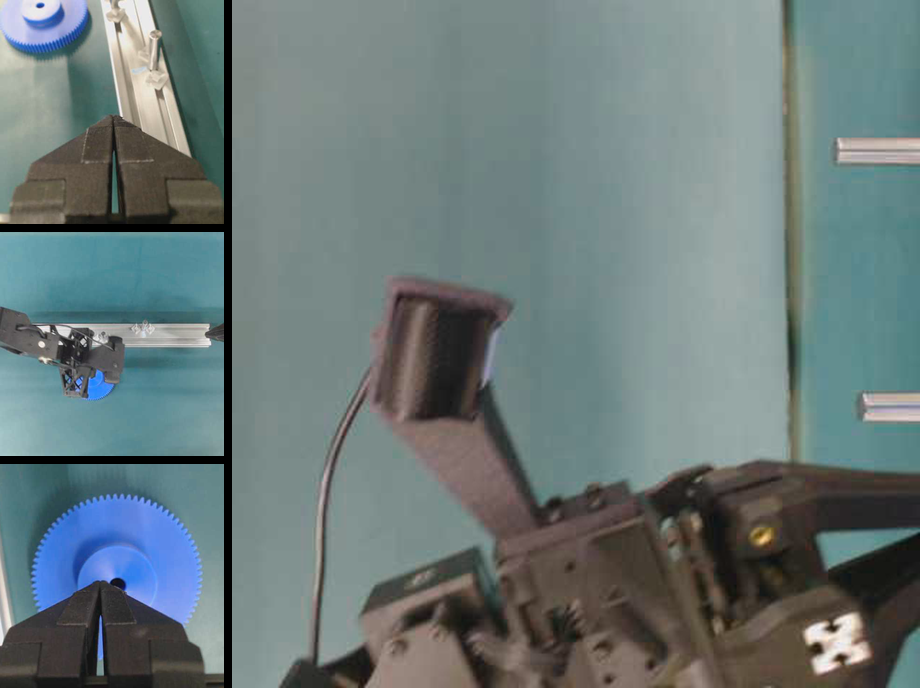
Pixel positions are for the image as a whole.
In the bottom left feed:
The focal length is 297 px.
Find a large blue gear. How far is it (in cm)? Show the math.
Position in the image: (152, 534)
Endpoints: (37, 548), (199, 563)
Size in pixels = √((199 − 37)² + (563 − 548)²) = 163 px
Actual size ≈ 12.3 cm
Depth = focal length × actual size ÷ size in pixels = 297 × 12.3 ÷ 163 = 22.4 cm
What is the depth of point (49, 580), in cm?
22.5
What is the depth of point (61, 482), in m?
0.222
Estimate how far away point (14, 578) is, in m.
0.237
